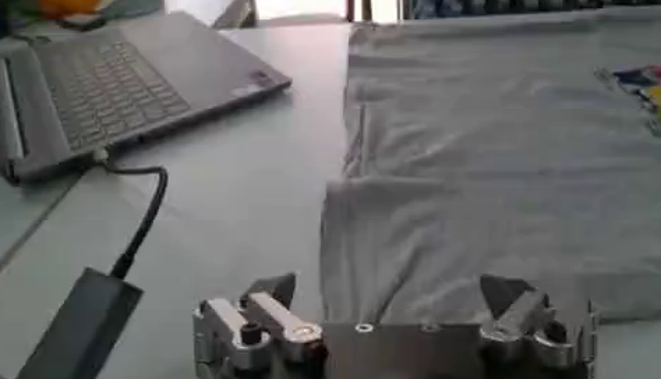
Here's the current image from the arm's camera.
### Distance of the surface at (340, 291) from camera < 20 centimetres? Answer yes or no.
no

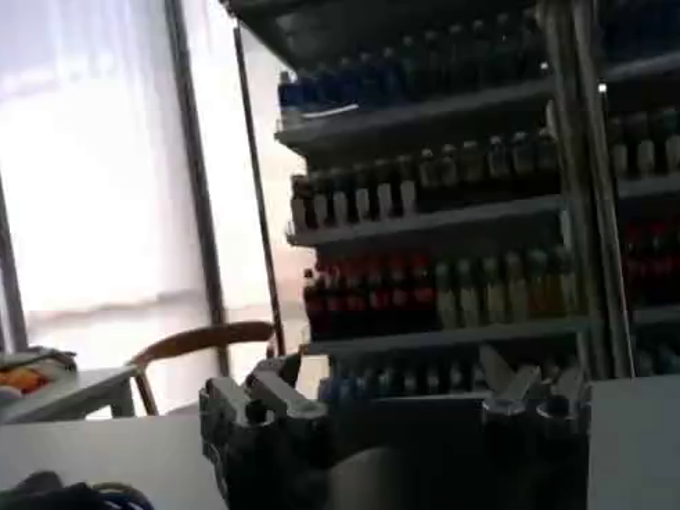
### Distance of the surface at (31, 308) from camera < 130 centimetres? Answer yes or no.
no

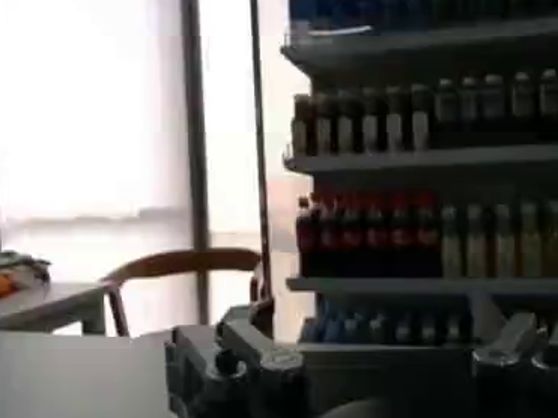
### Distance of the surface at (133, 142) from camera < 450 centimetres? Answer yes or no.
yes

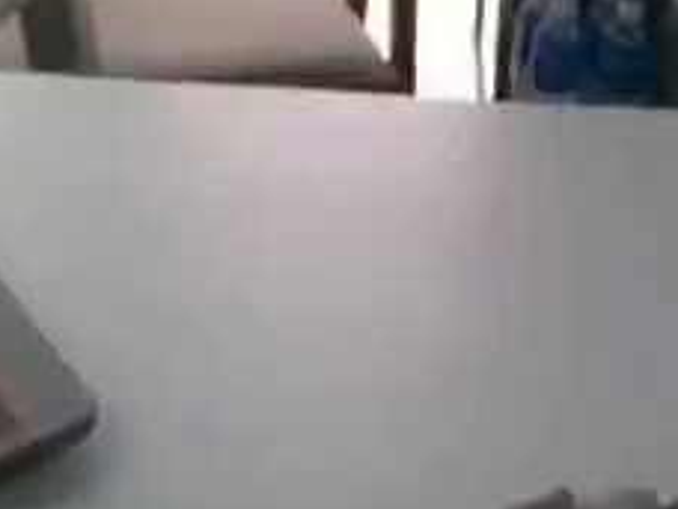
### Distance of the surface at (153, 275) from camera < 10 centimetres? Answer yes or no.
no

